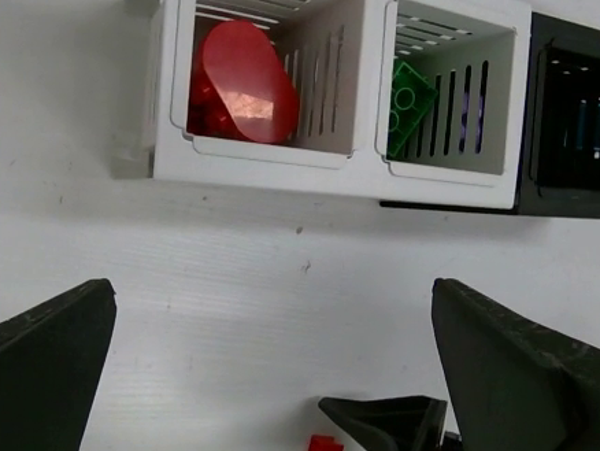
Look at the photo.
Question: Depth reading at the spot at (130,128)?
[a] 76.4 cm [b] 20.6 cm [c] 31.9 cm [d] 49.4 cm
Answer: c

Question: Can you tell how far the spot at (350,37) is from the camera?
[a] 4.3 cm [b] 7.7 cm [c] 24.3 cm [d] 13.7 cm
Answer: c

Question: From the camera, how far is the spot at (437,10)?
[a] 25.4 cm [b] 52.5 cm
Answer: a

Question: How far is the spot at (373,400) from where the picture was taken?
[a] 17.9 cm [b] 37.3 cm
Answer: b

Question: What's the spatial distance between the spot at (350,37) and the spot at (523,240)?
[a] 51.2 cm [b] 87.4 cm [c] 29.9 cm
Answer: c

Question: distance from camera to the spot at (104,132)?
[a] 56.0 cm [b] 179.5 cm [c] 100.2 cm [d] 31.3 cm
Answer: d

